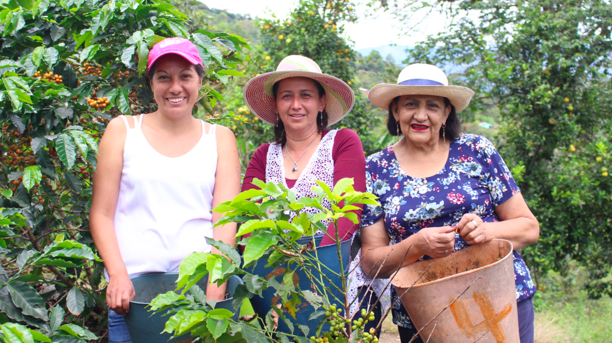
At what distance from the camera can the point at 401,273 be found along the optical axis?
1870 millimetres

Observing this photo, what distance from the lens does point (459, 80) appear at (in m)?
6.54

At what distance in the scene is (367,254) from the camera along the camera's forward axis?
1.96 meters

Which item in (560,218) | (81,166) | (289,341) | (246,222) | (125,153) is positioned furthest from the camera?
(560,218)

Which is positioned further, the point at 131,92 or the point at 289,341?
the point at 131,92

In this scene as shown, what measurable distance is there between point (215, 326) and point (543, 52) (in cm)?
554

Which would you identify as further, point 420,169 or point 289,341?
point 420,169

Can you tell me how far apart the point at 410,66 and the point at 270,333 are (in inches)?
53.7

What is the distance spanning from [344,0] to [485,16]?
6.79 feet

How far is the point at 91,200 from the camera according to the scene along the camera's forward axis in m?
1.96

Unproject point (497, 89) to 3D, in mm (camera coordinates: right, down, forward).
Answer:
(2438, -1041, 5899)

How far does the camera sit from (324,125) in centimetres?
221

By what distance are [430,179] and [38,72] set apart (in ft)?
5.79

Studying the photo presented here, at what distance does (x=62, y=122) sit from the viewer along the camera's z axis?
189 cm

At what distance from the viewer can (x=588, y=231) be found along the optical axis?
5563 mm

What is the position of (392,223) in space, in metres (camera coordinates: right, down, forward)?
(0.36, 0.22, 1.94)

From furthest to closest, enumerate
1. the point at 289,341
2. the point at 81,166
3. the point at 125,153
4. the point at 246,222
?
the point at 81,166 → the point at 125,153 → the point at 289,341 → the point at 246,222

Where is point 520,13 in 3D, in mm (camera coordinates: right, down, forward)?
(2680, -1972, 5772)

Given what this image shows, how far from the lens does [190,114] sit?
1.93m

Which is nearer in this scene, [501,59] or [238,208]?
[238,208]

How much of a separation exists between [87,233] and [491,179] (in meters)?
1.78

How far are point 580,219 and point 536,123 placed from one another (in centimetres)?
126

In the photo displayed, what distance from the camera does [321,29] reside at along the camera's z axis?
18.6 feet
